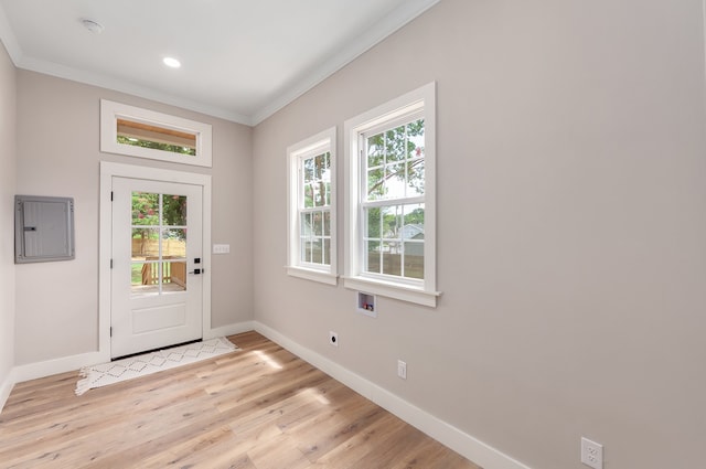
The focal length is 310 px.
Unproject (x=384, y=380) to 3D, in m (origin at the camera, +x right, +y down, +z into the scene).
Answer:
(0.24, 1.12, 2.35)

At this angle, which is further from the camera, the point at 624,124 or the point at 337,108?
the point at 337,108

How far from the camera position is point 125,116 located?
3.28 m

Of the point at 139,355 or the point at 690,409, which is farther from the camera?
the point at 139,355

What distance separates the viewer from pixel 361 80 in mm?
2520

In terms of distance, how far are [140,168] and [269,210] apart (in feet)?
4.67

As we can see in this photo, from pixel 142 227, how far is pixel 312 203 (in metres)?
1.89

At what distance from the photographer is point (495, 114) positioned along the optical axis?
170 cm

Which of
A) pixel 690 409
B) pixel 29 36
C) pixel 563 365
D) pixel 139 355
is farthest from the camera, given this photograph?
pixel 139 355

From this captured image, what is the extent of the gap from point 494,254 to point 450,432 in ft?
3.75

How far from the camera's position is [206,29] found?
237 centimetres

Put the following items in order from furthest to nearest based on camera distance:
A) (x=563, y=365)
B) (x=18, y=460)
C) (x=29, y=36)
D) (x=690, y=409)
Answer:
(x=29, y=36), (x=18, y=460), (x=563, y=365), (x=690, y=409)

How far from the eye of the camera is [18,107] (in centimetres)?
273

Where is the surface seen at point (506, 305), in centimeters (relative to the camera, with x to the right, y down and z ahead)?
(83, 38, 166)

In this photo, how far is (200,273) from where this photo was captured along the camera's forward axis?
3730 millimetres

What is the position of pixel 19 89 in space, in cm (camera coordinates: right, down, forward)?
(-298, -129, 274)

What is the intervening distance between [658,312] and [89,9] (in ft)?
12.3

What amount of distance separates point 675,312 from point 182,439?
2.68 m

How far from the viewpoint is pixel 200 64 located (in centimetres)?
286

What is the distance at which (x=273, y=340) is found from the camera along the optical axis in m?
3.75

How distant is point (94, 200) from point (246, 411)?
2.57 meters

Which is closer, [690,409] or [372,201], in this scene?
[690,409]

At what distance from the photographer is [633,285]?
1.27m
